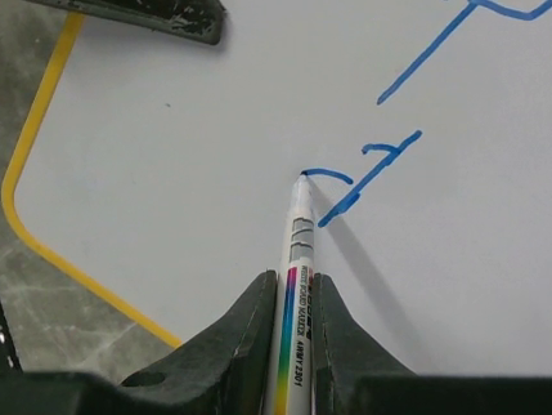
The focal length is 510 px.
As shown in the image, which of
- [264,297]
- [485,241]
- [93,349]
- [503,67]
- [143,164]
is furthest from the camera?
[93,349]

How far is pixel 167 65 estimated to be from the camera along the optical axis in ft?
0.659

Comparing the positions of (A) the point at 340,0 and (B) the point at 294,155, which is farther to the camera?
(B) the point at 294,155

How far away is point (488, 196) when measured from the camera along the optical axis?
7.13 inches

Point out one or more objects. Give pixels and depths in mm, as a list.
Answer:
- marker (291,344): 113 mm

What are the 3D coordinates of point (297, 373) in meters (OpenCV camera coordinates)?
(0.005, 0.035, 0.106)

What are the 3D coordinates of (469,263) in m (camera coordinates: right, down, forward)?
(0.076, 0.022, 0.194)

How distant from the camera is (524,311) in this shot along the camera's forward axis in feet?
0.639

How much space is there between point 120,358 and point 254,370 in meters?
0.243

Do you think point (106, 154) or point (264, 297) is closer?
point (264, 297)

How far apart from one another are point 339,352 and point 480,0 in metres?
0.129

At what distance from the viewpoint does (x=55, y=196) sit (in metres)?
0.239

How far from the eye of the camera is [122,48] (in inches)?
8.03

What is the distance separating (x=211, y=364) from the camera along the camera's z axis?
8.6 centimetres

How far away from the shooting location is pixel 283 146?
0.652 ft

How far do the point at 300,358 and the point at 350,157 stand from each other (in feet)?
0.327

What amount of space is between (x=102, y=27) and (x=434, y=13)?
0.126 metres

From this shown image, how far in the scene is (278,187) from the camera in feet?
0.677
